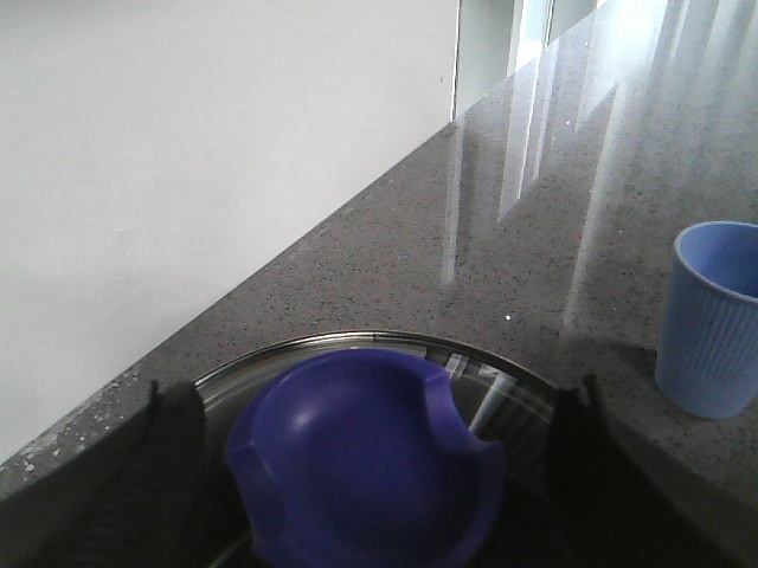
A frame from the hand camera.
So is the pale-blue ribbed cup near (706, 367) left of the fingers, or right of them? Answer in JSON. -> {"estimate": "right"}
